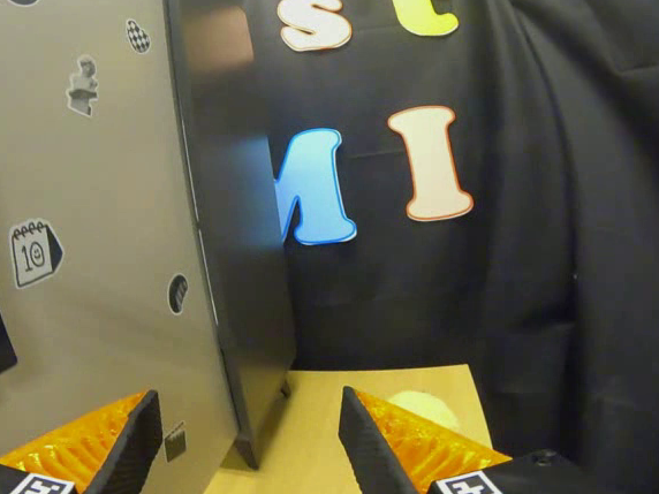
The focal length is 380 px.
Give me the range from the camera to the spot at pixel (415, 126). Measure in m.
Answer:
0.885 meters
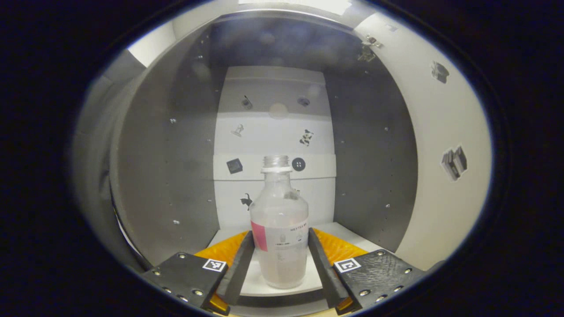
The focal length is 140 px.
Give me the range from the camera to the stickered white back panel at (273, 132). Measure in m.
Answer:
0.399 meters
